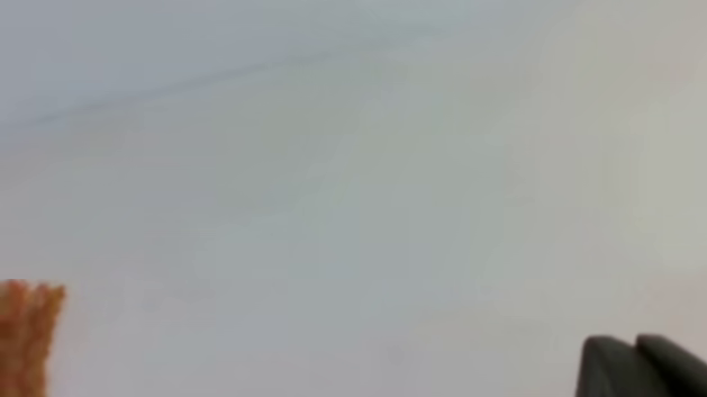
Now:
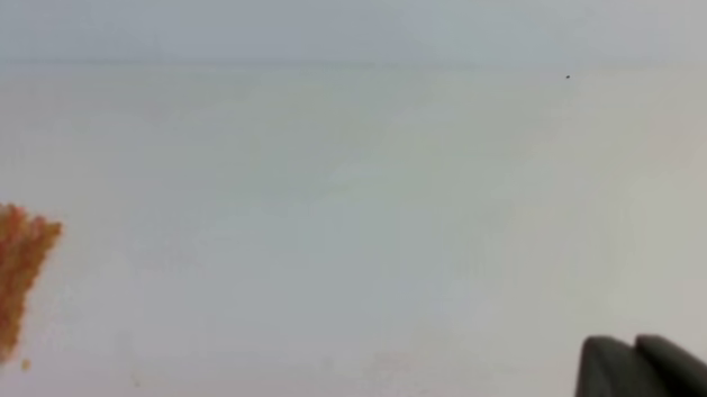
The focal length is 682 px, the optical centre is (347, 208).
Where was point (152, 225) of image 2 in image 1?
[150, 266]
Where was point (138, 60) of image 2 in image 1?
[104, 103]
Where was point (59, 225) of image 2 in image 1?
[62, 288]
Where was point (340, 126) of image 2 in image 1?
[312, 121]
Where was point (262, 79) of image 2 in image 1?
[228, 92]
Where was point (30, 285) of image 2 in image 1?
[47, 353]
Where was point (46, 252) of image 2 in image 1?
[55, 317]
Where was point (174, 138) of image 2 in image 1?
[155, 174]
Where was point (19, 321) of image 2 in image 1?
[43, 391]
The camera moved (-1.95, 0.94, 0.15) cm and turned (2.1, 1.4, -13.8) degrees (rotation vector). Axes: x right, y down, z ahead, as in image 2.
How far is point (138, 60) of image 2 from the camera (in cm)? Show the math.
Same point in image 1: (104, 103)
Lens distortion: small
Without the rotation = (104, 103) rotated by (-2.1, -1.4, 13.8) degrees = (116, 71)
Disparity in x = 116 - 138 = -22 px
Pixels from centre = 116 - 347 = -231 px
Depth = (focal length * move right - pixels from centre * move ahead) / disparity = (682 * (-1.95) - (-231) * 0.15) / (-22) = (-1329.9 - (-34.65)) / (-22) = -1295.25 / (-22) = 58.9 cm
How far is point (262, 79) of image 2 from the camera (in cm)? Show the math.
Same point in image 1: (228, 92)
Lens distortion: small
Without the rotation = (228, 92) rotated by (-2.1, -1.4, 13.8) degrees = (240, 90)
Disparity in x = 240 - 262 = -22 px
Pixels from centre = 240 - 347 = -107 px
Depth = (focal length * move right - pixels from centre * move ahead) / disparity = (682 * (-1.95) - (-107) * 0.15) / (-22) = (-1329.9 - (-16.05)) / (-22) = -1313.85 / (-22) = 59.7 cm
